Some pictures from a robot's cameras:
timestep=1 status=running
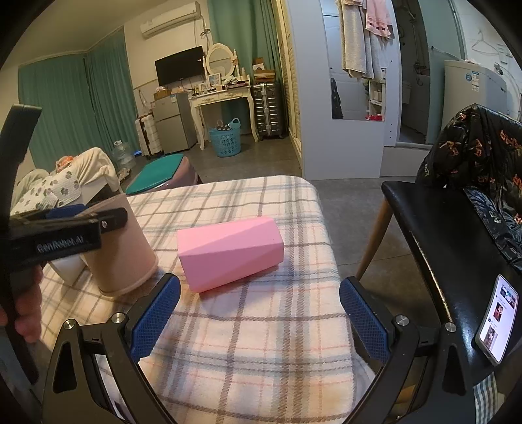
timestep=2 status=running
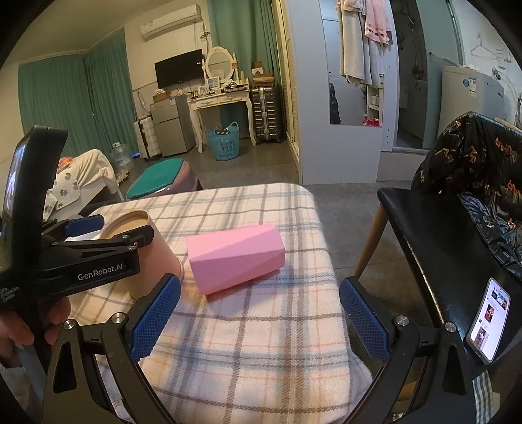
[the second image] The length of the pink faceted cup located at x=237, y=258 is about 9.5 centimetres.
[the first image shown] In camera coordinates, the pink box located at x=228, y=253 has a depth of 17.3 centimetres.
